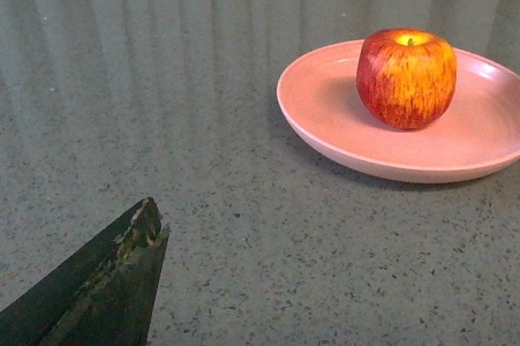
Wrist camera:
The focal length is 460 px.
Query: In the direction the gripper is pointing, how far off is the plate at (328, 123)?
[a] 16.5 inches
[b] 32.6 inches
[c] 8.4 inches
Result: [c]
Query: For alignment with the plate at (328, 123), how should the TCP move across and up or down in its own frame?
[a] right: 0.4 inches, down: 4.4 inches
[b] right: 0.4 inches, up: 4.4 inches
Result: [a]
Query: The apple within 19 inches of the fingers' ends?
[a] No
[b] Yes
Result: [b]
